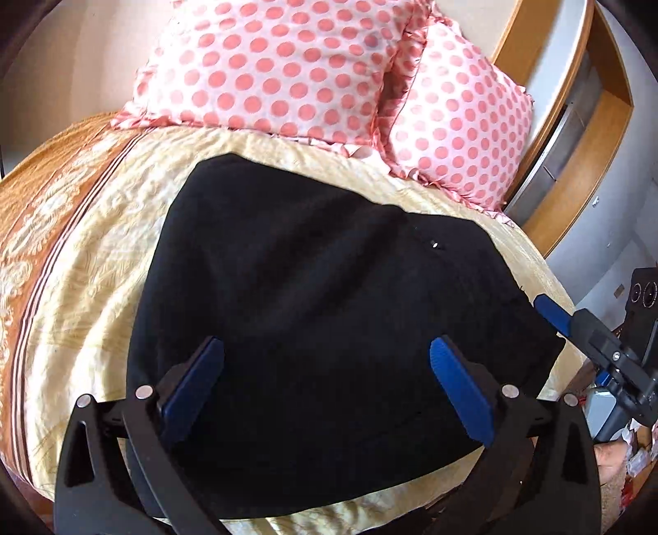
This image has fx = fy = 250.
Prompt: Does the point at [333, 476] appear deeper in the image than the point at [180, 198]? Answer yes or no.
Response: No.

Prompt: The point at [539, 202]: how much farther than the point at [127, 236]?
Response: 116.0 centimetres.

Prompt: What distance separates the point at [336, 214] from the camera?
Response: 20.2 centimetres.

